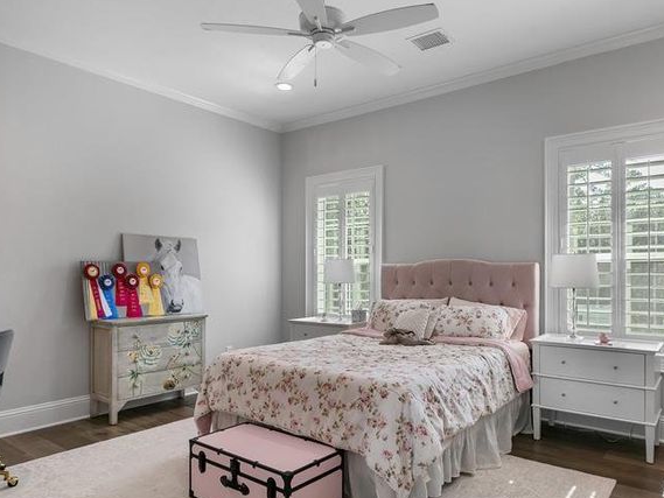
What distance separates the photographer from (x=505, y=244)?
441cm

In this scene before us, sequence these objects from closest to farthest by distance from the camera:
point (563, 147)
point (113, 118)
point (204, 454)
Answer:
point (204, 454) → point (563, 147) → point (113, 118)

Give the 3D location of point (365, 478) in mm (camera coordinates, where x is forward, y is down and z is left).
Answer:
(2536, 1237, -185)

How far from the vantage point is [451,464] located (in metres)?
2.83

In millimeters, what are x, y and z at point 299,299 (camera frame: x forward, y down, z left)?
(6161, 645, 395)

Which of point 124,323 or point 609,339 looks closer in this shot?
point 609,339

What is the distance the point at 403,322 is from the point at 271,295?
2.62 m

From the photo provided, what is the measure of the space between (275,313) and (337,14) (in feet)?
13.3

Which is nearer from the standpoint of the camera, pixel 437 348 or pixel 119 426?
pixel 437 348

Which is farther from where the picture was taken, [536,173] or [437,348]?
[536,173]

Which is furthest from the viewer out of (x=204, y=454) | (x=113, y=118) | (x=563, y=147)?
(x=113, y=118)

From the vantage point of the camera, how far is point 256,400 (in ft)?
9.90

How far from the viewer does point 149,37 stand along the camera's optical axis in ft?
13.6

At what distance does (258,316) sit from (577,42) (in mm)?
4348

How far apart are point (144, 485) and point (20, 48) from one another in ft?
11.8

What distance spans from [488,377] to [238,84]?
3684 mm

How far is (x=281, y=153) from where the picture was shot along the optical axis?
6.51m

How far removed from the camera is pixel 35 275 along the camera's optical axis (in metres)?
4.29

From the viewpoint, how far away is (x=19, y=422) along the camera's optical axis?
4074 mm

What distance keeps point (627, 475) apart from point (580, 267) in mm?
1433

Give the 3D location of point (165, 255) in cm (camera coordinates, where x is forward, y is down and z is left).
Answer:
(510, 9, 167)

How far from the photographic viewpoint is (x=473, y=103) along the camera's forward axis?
4.72 m

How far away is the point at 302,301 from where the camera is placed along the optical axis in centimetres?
612
